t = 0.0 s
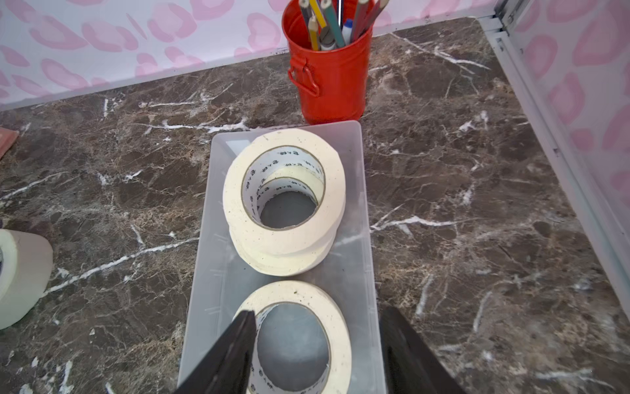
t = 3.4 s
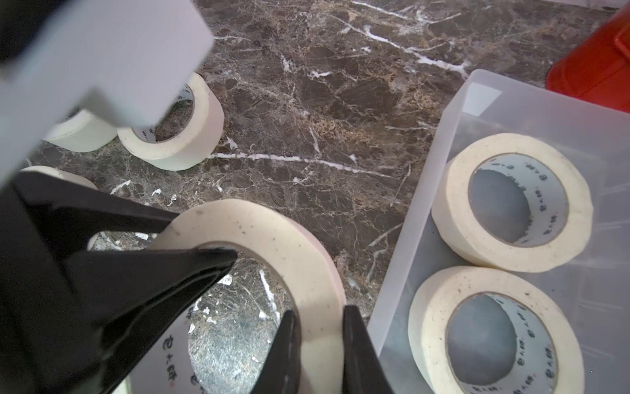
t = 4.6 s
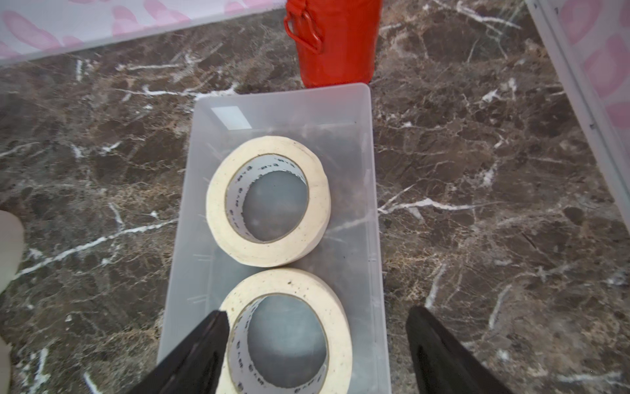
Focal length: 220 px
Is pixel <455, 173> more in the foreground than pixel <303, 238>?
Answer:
no
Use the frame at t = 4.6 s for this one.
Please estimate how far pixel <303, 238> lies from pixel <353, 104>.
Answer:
138 mm
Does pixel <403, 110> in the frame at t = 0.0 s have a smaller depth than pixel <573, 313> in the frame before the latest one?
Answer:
no
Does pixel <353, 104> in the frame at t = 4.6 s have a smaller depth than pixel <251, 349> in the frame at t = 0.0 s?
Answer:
no
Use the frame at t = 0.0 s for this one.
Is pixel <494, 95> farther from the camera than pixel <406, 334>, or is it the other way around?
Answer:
pixel <494, 95>
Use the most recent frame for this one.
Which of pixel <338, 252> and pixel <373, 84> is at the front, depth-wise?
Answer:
pixel <338, 252>
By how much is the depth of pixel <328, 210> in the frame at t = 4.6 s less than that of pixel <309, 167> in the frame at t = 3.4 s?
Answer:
65 mm
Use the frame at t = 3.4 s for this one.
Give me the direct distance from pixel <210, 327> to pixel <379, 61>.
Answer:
353 mm
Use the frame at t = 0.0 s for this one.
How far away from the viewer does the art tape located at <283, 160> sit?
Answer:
241 mm
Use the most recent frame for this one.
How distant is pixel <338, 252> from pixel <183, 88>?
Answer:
288 mm
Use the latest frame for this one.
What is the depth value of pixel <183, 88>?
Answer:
301 mm
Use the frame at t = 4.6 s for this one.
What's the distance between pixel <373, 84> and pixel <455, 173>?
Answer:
135 mm
